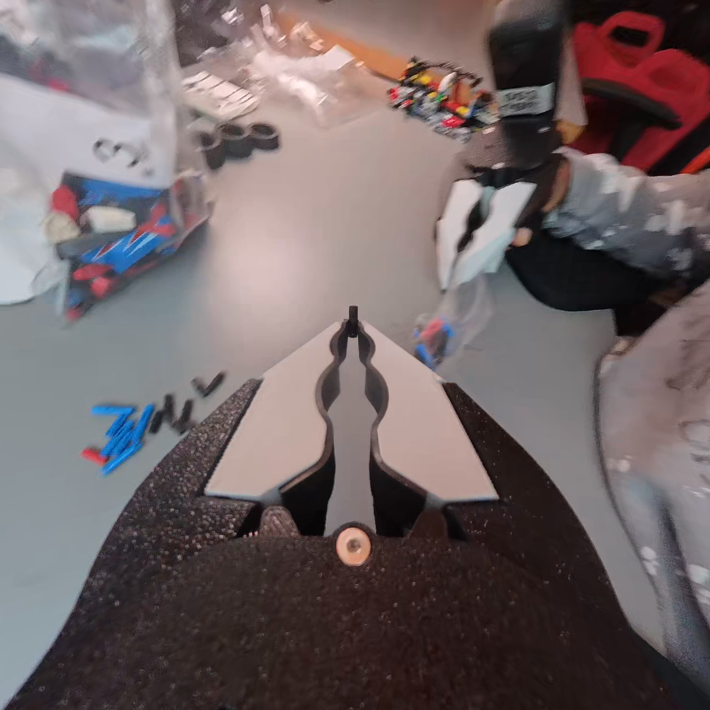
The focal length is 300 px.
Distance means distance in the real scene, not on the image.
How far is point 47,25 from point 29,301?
19.0 centimetres

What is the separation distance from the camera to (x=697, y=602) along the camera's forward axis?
0.20 metres

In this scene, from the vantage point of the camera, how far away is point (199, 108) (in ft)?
1.30

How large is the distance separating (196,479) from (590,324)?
0.40 metres

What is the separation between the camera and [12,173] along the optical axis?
16.3 centimetres

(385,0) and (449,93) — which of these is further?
(385,0)

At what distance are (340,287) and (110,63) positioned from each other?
0.20 meters

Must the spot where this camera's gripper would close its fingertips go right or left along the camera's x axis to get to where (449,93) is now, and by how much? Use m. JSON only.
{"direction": "right", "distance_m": 0.157}

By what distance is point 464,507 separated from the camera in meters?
0.06

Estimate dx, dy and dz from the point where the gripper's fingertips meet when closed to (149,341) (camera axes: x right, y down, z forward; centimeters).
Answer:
(-16.2, 0.4, 8.2)

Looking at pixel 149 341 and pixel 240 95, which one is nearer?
pixel 149 341

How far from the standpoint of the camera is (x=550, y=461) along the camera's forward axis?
242 mm

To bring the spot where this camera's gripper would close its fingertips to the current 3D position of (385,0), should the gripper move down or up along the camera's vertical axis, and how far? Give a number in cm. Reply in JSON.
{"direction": "up", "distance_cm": 85.8}

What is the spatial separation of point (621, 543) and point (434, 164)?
0.49 metres

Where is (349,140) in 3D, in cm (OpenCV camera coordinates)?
(-0.8, -31.7, 44.0)

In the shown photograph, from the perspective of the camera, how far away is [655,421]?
0.740 ft

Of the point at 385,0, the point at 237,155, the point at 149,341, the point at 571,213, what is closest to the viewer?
the point at 149,341

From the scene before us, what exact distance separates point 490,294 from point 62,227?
1.205 ft

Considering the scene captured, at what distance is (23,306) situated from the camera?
0.23 m

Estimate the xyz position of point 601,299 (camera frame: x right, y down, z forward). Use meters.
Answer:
(0.274, -0.061, 0.331)

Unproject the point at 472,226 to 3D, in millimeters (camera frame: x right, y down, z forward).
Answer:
(106, -115, 268)

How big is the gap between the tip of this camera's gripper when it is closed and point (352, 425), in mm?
103

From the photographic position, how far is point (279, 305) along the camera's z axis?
0.900 feet

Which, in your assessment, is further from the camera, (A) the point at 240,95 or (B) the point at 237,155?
(A) the point at 240,95

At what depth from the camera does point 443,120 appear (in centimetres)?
49.8

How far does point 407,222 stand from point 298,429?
351mm

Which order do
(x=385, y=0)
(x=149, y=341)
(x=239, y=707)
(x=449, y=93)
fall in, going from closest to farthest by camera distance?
(x=239, y=707) < (x=149, y=341) < (x=449, y=93) < (x=385, y=0)
